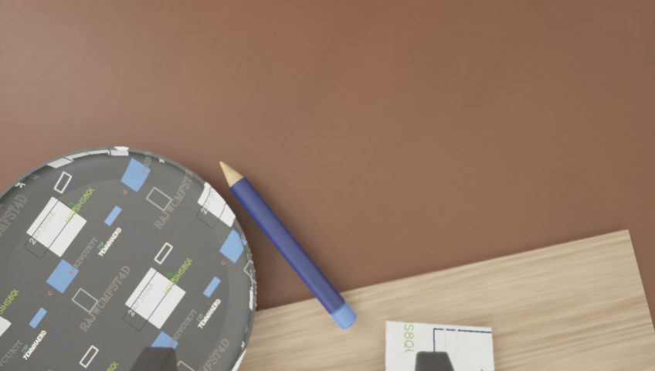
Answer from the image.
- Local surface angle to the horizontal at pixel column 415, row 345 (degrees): 15
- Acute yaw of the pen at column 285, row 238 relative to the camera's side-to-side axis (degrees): 51
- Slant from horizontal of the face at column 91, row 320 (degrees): 0
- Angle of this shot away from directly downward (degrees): 3
